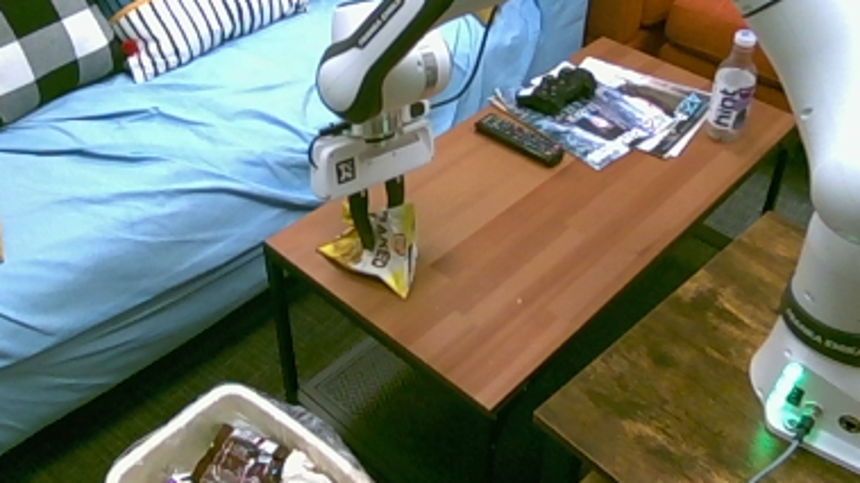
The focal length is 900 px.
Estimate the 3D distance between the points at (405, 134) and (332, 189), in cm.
14.1
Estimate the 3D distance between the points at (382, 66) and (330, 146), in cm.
20.1
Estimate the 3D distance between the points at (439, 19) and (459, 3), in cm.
3.0
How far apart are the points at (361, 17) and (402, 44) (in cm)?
17.2
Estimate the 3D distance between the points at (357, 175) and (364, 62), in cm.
23.0
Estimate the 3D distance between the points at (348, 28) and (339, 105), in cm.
13.7
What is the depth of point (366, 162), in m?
1.222
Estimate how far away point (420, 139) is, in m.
1.285
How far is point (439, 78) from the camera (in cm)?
112.6
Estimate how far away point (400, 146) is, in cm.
126.3
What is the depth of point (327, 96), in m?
1.071
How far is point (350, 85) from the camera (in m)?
1.046
